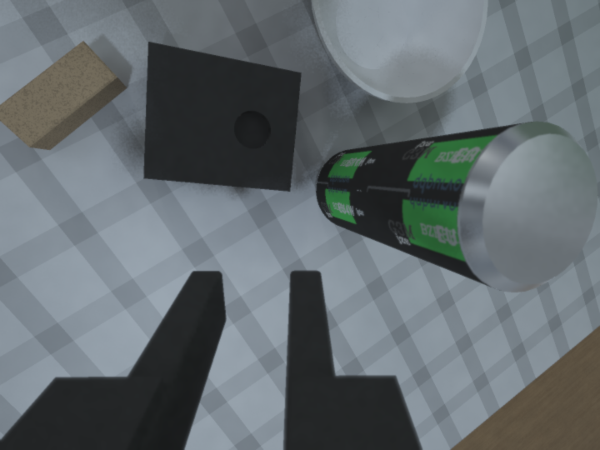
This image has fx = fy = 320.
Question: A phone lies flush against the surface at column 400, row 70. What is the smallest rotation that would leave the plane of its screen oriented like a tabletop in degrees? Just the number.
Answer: 47

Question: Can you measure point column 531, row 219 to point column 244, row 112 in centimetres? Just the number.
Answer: 13

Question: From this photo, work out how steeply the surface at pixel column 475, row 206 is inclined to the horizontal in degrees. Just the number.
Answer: 45

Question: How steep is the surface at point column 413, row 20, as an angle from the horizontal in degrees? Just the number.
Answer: 45

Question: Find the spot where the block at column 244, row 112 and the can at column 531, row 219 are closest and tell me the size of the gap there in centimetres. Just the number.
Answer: 2

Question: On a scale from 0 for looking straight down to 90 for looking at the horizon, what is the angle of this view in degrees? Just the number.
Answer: 19

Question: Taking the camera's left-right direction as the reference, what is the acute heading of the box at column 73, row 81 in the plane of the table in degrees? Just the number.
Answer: 41

